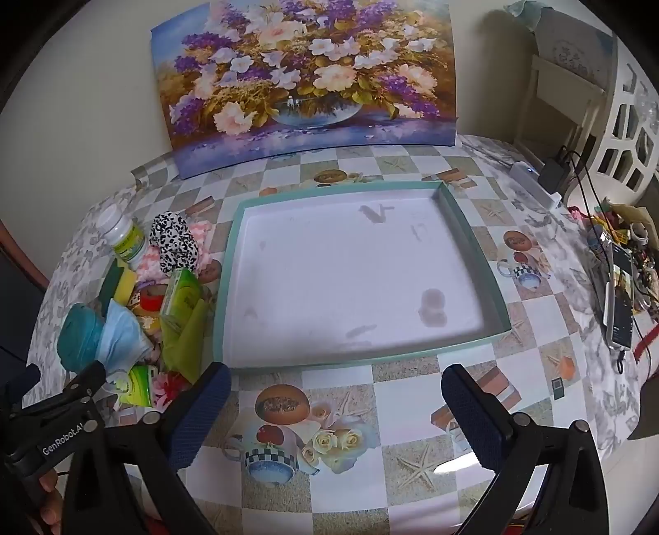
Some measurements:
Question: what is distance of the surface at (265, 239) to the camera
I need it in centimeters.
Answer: about 31.7 cm

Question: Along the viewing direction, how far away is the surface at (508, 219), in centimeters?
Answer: about 31.4 cm

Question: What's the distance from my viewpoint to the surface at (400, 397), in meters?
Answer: about 0.212 m

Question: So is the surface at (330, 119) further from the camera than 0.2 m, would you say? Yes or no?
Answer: yes

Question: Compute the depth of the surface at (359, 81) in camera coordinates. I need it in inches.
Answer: about 13.5 in

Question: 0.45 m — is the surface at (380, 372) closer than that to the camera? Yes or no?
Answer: yes

